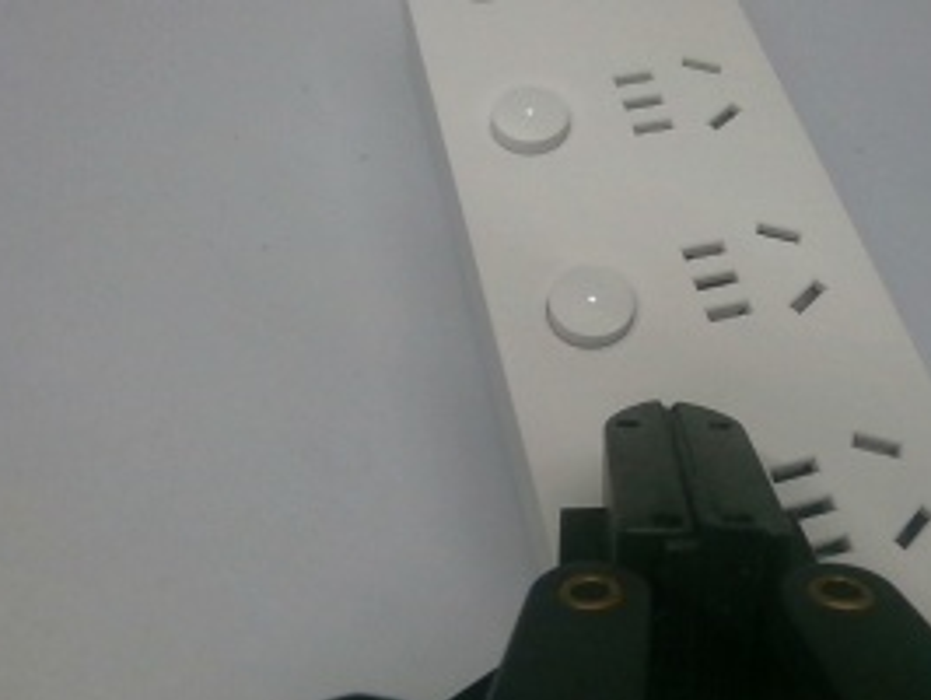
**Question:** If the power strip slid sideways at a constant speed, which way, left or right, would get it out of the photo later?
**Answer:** Left.

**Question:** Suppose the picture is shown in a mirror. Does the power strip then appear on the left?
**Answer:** Yes.

